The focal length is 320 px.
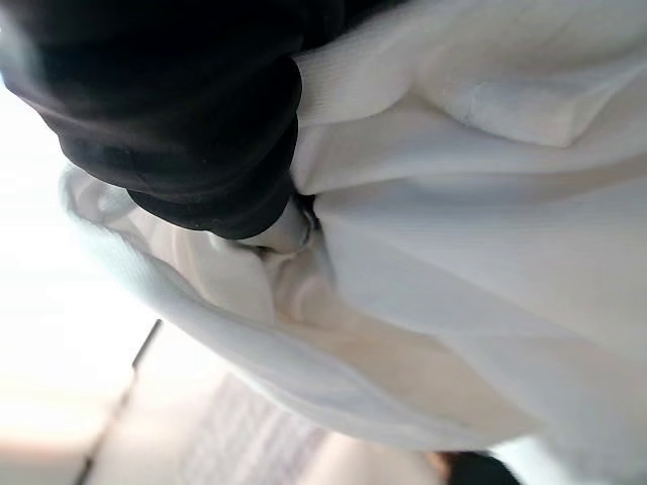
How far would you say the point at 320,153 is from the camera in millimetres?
76

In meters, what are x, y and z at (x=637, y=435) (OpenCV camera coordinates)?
(0.125, 0.068, 0.118)

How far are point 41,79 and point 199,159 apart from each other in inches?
0.96

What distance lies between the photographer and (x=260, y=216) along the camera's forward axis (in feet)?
0.238

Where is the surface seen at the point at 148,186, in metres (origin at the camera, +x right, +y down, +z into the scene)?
(-0.034, -0.015, 0.066)

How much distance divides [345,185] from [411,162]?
0.017m

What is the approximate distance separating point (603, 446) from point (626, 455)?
1.1 cm

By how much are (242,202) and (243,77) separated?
23mm

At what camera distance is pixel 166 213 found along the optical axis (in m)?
0.068

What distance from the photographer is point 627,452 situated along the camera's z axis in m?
0.115

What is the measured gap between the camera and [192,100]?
0.050 meters

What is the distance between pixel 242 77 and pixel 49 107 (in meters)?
0.030

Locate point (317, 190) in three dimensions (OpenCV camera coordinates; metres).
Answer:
(0.002, -0.018, 0.083)

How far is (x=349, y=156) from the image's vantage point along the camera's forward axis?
75mm

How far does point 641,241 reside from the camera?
0.072 metres

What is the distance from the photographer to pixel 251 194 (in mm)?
66

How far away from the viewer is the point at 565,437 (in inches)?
4.65

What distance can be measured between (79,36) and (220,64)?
0.058 ft
